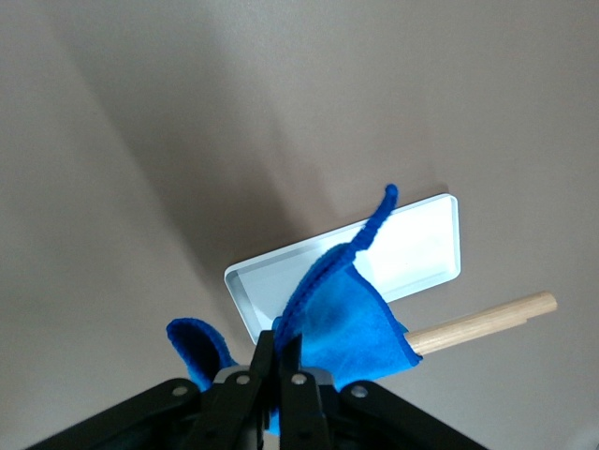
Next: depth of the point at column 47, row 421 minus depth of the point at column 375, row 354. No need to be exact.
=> About 8 inches
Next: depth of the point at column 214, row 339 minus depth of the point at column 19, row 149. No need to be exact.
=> About -5 inches
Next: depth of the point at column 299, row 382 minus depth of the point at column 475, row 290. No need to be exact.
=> About -13 inches
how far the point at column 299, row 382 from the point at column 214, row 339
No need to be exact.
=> About 2 inches
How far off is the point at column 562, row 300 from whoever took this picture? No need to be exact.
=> About 19 inches
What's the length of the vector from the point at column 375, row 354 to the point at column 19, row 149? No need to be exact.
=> About 11 inches
